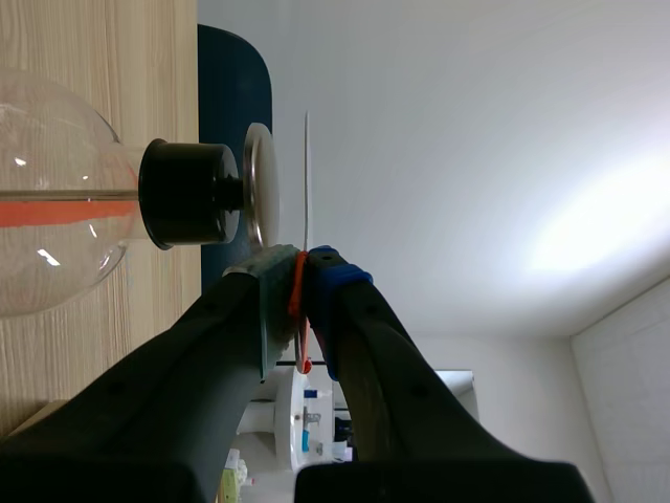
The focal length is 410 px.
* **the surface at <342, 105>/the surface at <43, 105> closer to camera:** the surface at <43, 105>
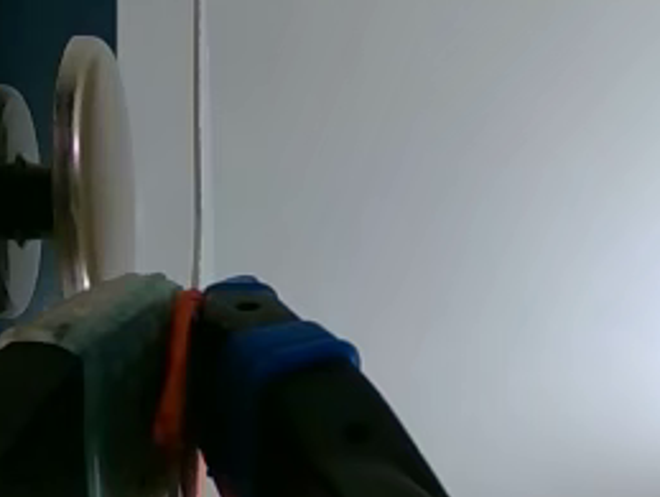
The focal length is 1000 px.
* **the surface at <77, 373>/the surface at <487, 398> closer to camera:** the surface at <77, 373>
